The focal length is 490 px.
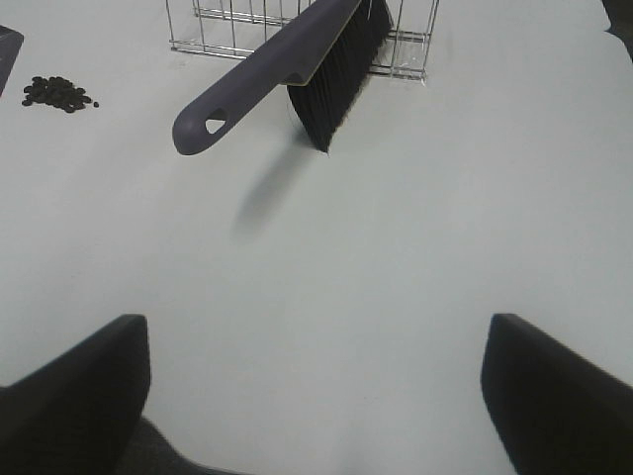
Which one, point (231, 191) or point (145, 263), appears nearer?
point (145, 263)

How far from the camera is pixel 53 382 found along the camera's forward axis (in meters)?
0.08

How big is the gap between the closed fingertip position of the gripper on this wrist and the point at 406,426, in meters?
0.25

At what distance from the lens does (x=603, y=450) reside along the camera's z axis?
76 mm

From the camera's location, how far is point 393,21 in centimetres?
63.7

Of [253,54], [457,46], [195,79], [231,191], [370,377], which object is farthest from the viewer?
[457,46]

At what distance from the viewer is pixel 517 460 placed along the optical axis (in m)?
0.10

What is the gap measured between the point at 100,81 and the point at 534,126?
471 millimetres

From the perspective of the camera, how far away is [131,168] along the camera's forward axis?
46.8 centimetres

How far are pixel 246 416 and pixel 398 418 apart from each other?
0.337ft

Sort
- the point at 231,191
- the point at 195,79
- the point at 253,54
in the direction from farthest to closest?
the point at 195,79 > the point at 231,191 > the point at 253,54

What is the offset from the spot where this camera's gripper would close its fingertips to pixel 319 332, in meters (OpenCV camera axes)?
(0.002, 0.054, 0.254)

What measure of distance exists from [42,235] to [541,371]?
0.42m

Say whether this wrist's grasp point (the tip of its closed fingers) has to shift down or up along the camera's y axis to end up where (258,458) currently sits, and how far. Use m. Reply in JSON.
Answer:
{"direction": "down", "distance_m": 0.121}

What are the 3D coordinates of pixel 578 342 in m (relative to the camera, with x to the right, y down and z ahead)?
(0.198, 0.093, 0.380)

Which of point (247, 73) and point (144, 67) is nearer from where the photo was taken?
point (247, 73)

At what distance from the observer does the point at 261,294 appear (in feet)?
1.29

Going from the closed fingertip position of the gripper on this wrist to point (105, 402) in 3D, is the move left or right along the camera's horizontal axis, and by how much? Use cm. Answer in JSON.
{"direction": "left", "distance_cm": 4.1}

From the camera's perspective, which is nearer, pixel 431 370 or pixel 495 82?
pixel 431 370

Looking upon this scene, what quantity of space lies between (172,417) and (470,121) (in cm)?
40.5

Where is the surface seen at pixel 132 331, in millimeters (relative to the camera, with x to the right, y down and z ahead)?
(-39, 24, 106)

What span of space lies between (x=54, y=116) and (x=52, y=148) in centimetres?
4.9

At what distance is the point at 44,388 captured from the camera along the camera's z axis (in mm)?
82

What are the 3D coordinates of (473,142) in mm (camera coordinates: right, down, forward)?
(161, -80, 512)

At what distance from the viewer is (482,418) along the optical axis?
342 millimetres

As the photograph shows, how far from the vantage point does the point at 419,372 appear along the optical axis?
0.36m

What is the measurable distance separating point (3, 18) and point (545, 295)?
26.71 inches
